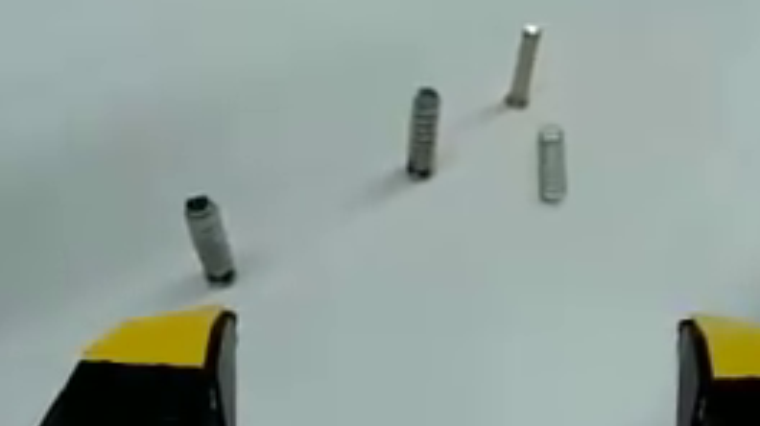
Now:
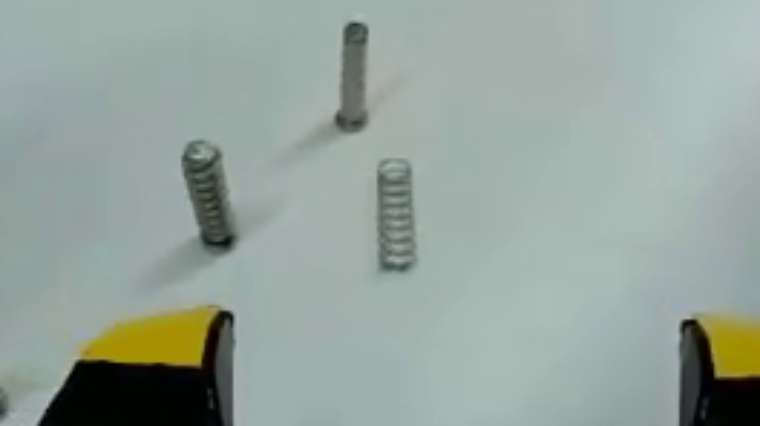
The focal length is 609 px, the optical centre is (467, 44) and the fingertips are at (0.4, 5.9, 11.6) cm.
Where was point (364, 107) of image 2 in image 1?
[526, 94]
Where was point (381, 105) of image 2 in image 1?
[538, 95]
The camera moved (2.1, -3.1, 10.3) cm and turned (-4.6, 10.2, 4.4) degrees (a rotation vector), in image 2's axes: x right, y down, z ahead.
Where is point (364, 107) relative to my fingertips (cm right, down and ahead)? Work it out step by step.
Match in image 1: (526, 94)
Lens distortion: small
With the camera's turn undone = (526, 94) rotated by (4.6, -10.2, -4.4) degrees = (419, 44)
Shift in y = 44 - 107 = -63 px
Pixels from centre = 44 - 44 = 0 px
Depth = (focal length · move down - pixels from centre · move ahead) / shift = (609 · (-3.1) - 0 · 10.3) / (-63) = (-1887.9 - 0) / (-63) = -1887.9 / (-63) = 30.0 cm
Right of the camera ≈ -5.2 cm
Down from the camera ≈ 3.2 cm
From the fingertips = (right, down, depth) - fingertips = (-5.2, 3.2, 30.0) - (0.4, 5.9, 11.6) = (-5.6, -2.7, 18.4) cm
Between the fingers? no
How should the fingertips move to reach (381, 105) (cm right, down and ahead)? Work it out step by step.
Match in image 1: (538, 95)
Lens distortion: small
With the camera's turn undone = (538, 95) rotated by (4.6, -10.2, -4.4) degrees = (431, 44)
Shift in y = 44 - 105 = -61 px
Pixels from centre = 44 - 44 = 0 px
Depth = (focal length · move down - pixels from centre · move ahead) / shift = (609 · (-3.1) - 0 · 10.3) / (-61) = (-1887.9 - 0) / (-61) = -1887.9 / (-61) = 30.9 cm
Right of the camera = (x - centre x) · depth / focal length = (381 - 467) · 30.9 / 609 = -4.4 cm
Down from the camera = (y - centre y) · depth / focal length = (105 - 44) · 30.9 / 609 = 3.1 cm
From the fingertips = (right, down, depth) - fingertips = (-4.4, 3.1, 30.9) - (0.4, 5.9, 11.6) = (-4.8, -2.8, 19.3) cm
Between the fingers? no
